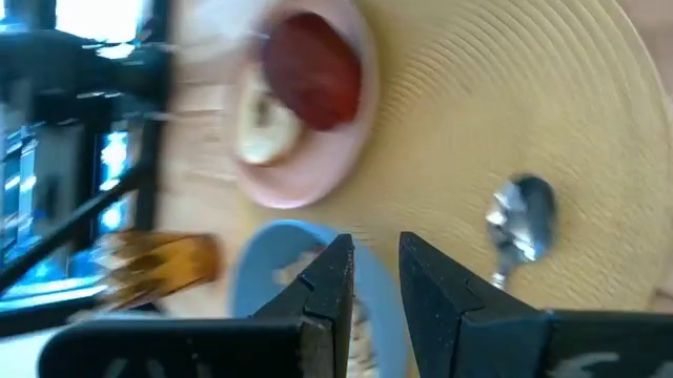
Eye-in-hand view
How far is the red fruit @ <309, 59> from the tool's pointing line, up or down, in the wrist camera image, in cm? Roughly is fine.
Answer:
6 centimeters up relative to the gripper axis.
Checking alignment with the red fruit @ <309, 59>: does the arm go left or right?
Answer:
Hmm, left.
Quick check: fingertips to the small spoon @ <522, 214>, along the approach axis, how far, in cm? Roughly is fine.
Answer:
About 8 centimeters along the axis.
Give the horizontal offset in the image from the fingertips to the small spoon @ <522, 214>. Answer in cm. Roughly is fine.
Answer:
9 centimeters to the right, more or less.
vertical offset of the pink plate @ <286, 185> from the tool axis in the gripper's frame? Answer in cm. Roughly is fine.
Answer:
You'd move 5 centimeters down.
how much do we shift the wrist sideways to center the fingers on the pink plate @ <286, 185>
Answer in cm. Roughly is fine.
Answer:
6 centimeters to the left, more or less.
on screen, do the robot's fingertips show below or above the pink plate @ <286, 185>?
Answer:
In the frame, the robot's fingertips are below the pink plate @ <286, 185>.
